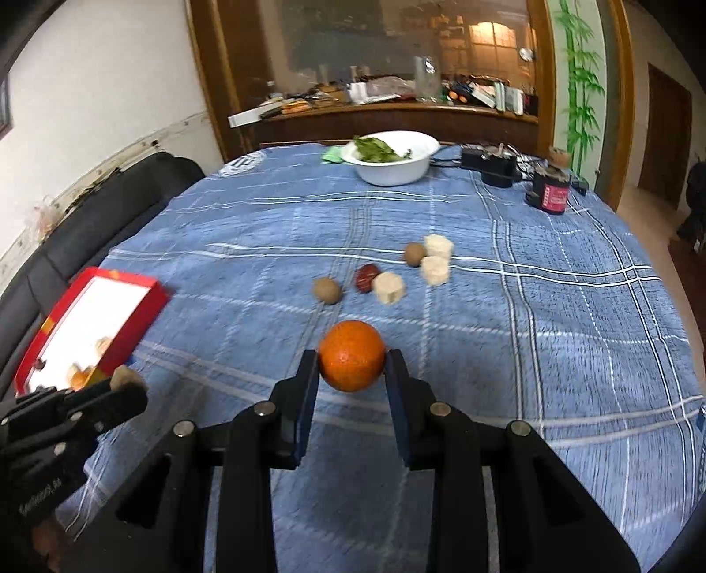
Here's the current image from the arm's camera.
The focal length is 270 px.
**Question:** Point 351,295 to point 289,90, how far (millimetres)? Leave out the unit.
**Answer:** 1226

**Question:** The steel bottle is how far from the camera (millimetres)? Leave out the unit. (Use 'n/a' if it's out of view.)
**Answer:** n/a

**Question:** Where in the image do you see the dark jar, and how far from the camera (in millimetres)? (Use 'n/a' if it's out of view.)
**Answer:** 552,191, 265 millimeters

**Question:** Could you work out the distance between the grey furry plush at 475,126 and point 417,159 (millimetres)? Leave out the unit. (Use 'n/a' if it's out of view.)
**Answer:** n/a

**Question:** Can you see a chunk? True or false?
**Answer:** True

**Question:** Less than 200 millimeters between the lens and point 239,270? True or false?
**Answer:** False

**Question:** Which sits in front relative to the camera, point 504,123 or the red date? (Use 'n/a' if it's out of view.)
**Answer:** red date

